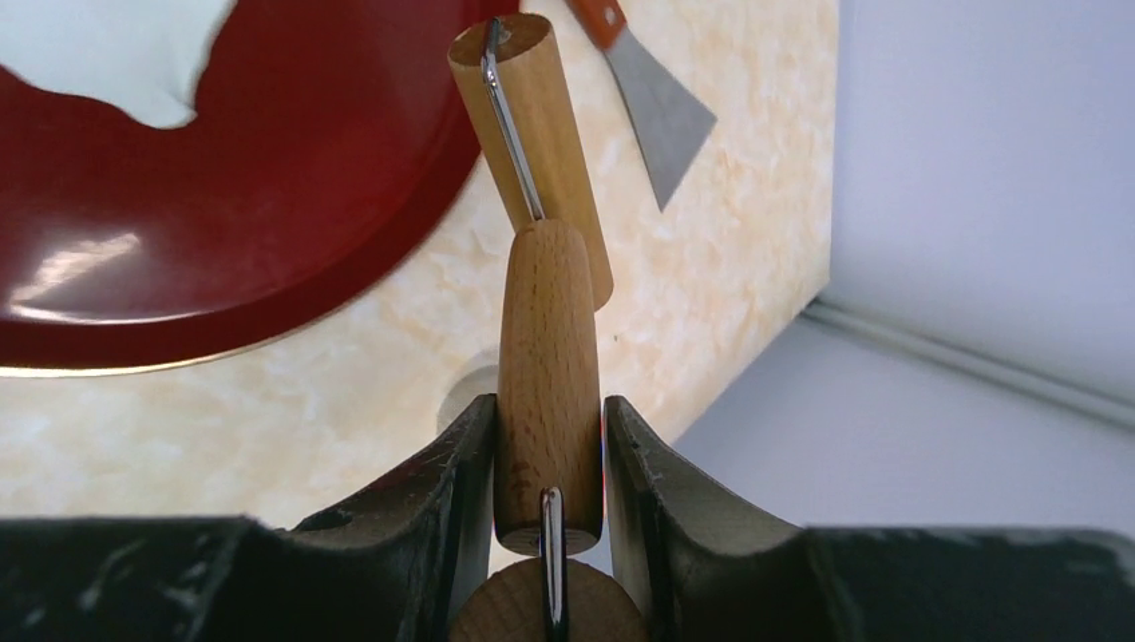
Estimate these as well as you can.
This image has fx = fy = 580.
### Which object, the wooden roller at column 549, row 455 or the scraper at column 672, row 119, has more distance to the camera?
The scraper lies farther out.

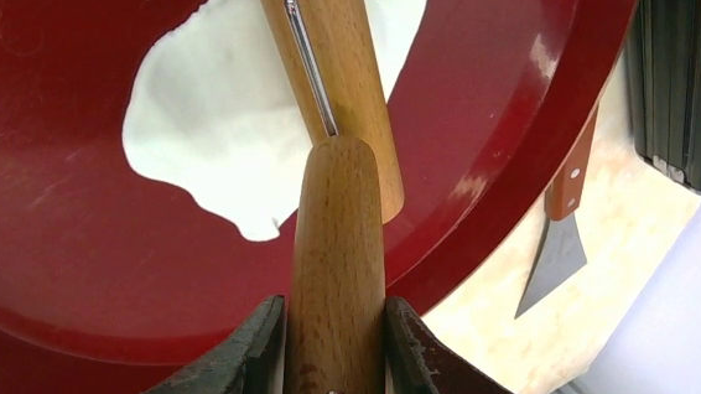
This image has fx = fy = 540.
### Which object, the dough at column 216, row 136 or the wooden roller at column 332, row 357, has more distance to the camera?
The dough lies farther out.

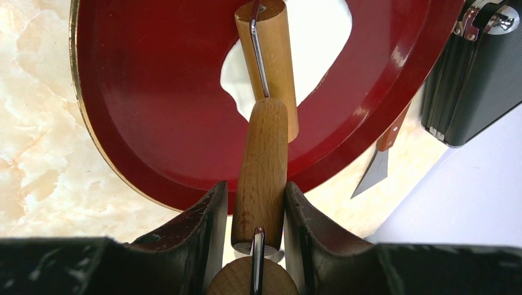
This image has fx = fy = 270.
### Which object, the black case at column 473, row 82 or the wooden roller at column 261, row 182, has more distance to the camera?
The black case lies farther out.

